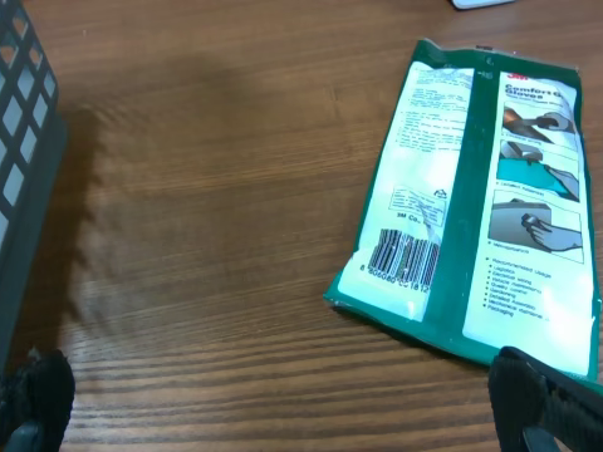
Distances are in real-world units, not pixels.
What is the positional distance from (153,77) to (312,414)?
13.41 inches

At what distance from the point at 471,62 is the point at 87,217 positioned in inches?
13.26

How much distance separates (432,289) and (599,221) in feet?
0.429

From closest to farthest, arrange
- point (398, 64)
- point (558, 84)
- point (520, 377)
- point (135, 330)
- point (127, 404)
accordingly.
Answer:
point (520, 377) < point (127, 404) < point (135, 330) < point (558, 84) < point (398, 64)

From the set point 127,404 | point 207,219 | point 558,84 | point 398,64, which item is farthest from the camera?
point 398,64

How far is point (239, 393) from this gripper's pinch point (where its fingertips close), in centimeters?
13.2

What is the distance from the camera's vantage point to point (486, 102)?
31.4 cm

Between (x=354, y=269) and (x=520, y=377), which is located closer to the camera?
(x=520, y=377)

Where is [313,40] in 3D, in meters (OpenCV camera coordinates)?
(0.012, -0.189, 0.416)

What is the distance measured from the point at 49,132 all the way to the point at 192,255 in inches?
6.04

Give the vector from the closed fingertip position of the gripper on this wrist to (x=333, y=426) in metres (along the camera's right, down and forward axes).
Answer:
(0.020, 0.065, 0.106)

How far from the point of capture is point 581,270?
0.752ft

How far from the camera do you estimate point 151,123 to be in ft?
1.147

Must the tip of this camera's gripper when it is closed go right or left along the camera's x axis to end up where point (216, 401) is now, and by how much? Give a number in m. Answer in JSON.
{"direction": "left", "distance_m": 0.039}

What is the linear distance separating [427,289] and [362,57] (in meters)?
0.258

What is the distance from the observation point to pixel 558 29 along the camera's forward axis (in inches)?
15.92

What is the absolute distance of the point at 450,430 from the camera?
0.649 ft

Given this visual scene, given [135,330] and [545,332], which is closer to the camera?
[545,332]

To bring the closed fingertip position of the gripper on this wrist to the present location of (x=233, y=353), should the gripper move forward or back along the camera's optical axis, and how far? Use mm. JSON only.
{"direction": "forward", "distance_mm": 130}

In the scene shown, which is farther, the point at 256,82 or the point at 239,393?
the point at 256,82

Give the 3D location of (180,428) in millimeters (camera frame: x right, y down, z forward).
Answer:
(-61, 103, 202)

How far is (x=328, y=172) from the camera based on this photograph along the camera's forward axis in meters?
0.304

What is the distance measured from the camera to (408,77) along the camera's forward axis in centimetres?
34.5

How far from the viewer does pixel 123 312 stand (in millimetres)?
243

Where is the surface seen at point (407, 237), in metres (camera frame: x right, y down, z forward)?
(0.062, 0.007, 0.244)

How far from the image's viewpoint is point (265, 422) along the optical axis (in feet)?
0.666

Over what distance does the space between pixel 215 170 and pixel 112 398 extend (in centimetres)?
17.1
